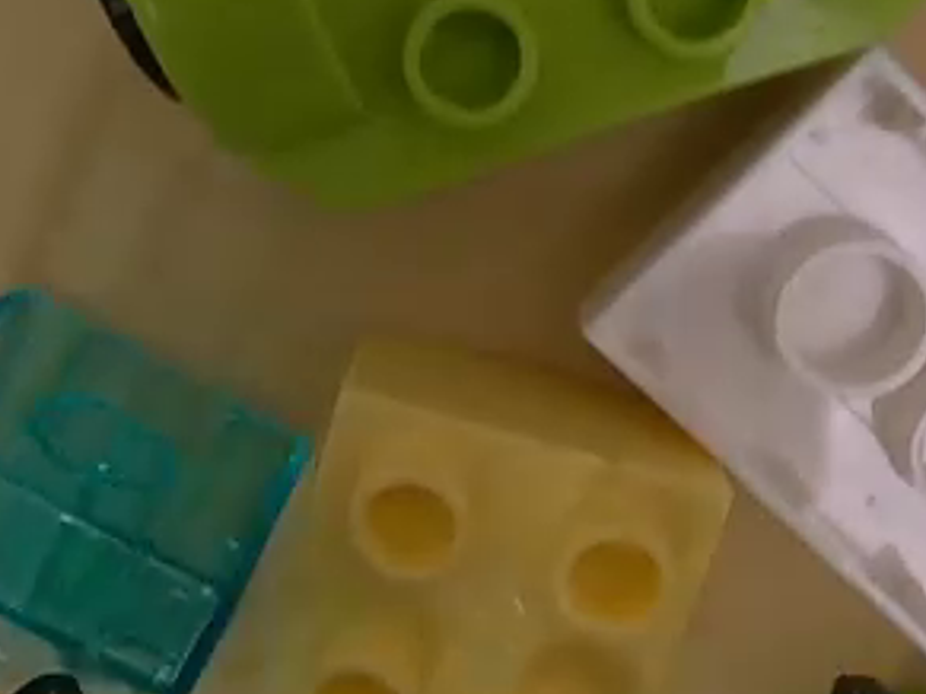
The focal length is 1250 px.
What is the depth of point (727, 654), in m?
0.12
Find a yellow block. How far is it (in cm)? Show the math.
Pixel: (469, 609)
Edge pixels: (290, 531), (665, 673)
Apparent size = sqrt((665 - 290)^2 + (673 - 531)^2) = 401 px
Physical size: about 3.4 cm
Depth = focal length * physical size / apparent size = 1250 * 3.4 / 401 = 10.6 cm
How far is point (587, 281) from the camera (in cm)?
11.4
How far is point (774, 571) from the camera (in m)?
0.12
